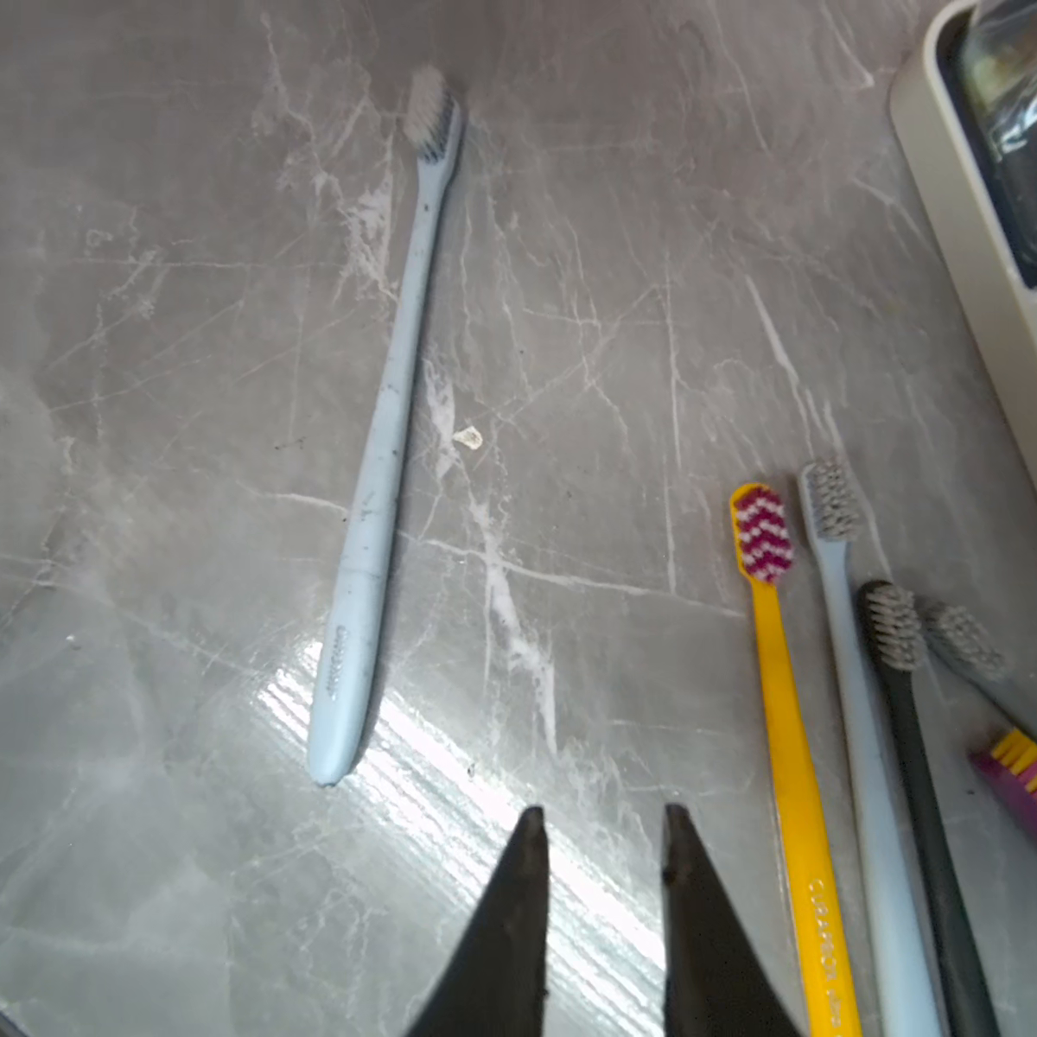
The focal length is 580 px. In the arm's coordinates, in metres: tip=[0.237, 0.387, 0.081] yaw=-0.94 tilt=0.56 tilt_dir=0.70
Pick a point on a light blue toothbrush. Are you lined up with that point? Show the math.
Light blue toothbrush: pixel (434, 124)
Spot straight below the gripper: (616, 727)
Error right in the image ≈ -0.055 m
Error up in the image ≈ 0.164 m
Image right, in the arm's axes = (cos(yaw), sin(yaw)) = (cos(-0.94), sin(-0.94)) = (0.590, -0.808)
Image up, in the arm's axes = (-sin(yaw), cos(yaw)) = (0.808, 0.590)
Move = error right × image right + error up × image up = -0.055 × (0.590, -0.808) + 0.164 × (0.808, 0.590) = (0.100, 0.141) m
Target = tip + move = (0.237, 0.387) + (0.100, 0.141) = (0.337, 0.528) m
Distance to move = √(0.100² + 0.141²) = 0.173 m
Lined up (within 0.02 m)? 0.173 ≥ 0.02, so no
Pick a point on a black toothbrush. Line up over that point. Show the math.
Black toothbrush: pixel (894, 635)
Spot straight below the gripper: (616, 727)
Error right in the image ≈ 0.070 m
Error up in the image ≈ 0.026 m
Image right, in the arm's axes = (cos(yaw), sin(yaw)) = (cos(-0.94), sin(-0.94)) = (0.590, -0.808)
Image up, in the arm's axes = (-sin(yaw), cos(yaw)) = (0.808, 0.590)
Move = error right × image right + error up × image up = 0.070 × (0.590, -0.808) + 0.026 × (0.808, 0.590) = (0.062, -0.041) m
Target = tip + move = (0.237, 0.387) + (0.062, -0.041) = (0.299, 0.346) m
Distance to move = √(0.062² + (-0.041)²) = 0.074 m
Lined up before moving (within 0.02 m)? 0.074 ≥ 0.02, so no
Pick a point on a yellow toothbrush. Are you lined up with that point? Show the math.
Yellow toothbrush: pixel (756, 505)
Spot straight below the gripper: (616, 727)
Error right in the image ≈ 0.036 m
Error up in the image ≈ 0.056 m
Image right, in the arm's axes = (cos(yaw), sin(yaw)) = (cos(-0.94), sin(-0.94)) = (0.590, -0.808)
Image up, in the arm's axes = (-sin(yaw), cos(yaw)) = (0.808, 0.590)
Move = error right × image right + error up × image up = 0.036 × (0.590, -0.808) + 0.056 × (0.808, 0.590) = (0.066, 0.004) m
Target = tip + move = (0.237, 0.387) + (0.066, 0.004) = (0.303, 0.391) m
Distance to move = √(0.066² + 0.004²) = 0.066 m
Lined up (within 0.02 m)? 0.066 ≥ 0.02, so no
